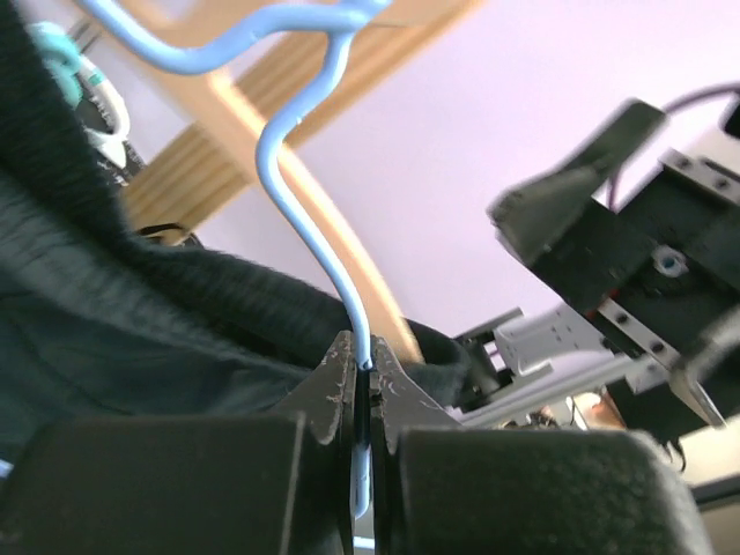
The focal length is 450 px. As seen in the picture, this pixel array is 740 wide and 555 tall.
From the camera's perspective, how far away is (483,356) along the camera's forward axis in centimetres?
55.5

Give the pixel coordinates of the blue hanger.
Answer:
(269, 158)

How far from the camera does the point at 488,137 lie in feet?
2.374

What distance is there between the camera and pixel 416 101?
72.9cm

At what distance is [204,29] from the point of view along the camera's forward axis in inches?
5.19

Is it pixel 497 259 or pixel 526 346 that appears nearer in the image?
pixel 526 346

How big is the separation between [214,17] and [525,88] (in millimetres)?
666

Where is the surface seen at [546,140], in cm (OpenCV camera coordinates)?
(27.6, -22.4, 70.9)

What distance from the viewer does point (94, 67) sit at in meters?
0.797

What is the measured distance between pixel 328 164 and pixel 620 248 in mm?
625

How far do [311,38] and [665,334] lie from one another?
0.768ft

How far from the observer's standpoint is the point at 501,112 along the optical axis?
2.324 feet

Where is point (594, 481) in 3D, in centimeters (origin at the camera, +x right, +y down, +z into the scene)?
(1.7, 1.5, 3.4)

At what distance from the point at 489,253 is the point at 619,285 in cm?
56.3

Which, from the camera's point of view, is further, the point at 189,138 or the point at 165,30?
the point at 189,138

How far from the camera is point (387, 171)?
77.3cm

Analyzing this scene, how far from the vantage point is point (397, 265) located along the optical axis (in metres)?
0.821

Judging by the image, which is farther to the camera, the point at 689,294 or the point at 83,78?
the point at 83,78
